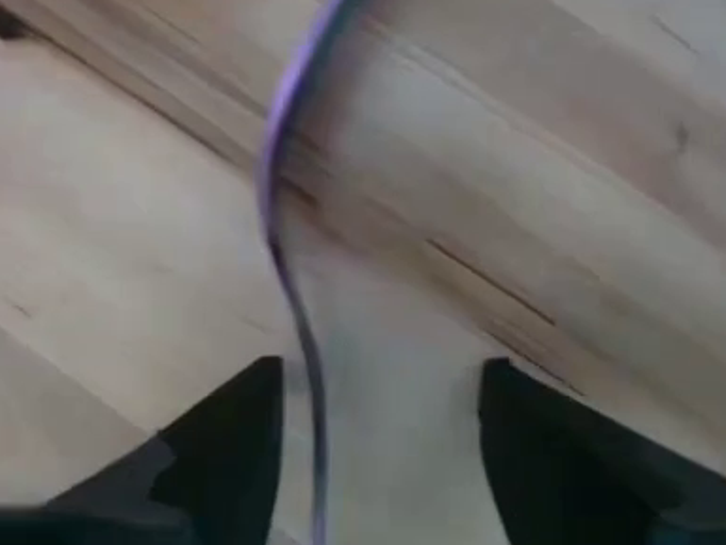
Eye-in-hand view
From where the picture was taken, the spot at pixel x=517, y=63 is about 10.3cm away.
The distance separating the spot at pixel x=159, y=142 and the spot at pixel x=389, y=63 is roughly 4.3cm.
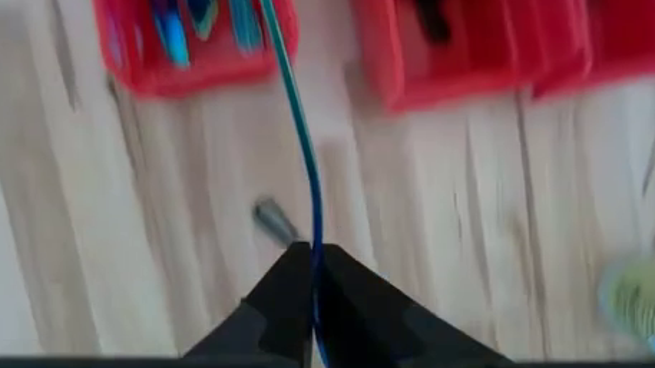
From where the picture was taken, the spot at pixel x=86, y=265 is about 33.1cm away.
The distance separating the spot at pixel x=86, y=265 and the spot at pixel x=595, y=334 is roughly 40.6cm.
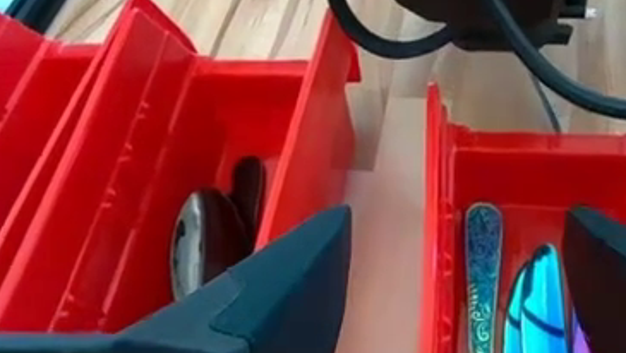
From where the picture was taken, the spot at pixel x=611, y=31 is about 32.3cm away.
The distance separating the spot at pixel x=436, y=223 and the spot at pixel x=96, y=225 is roughly 14.8cm.
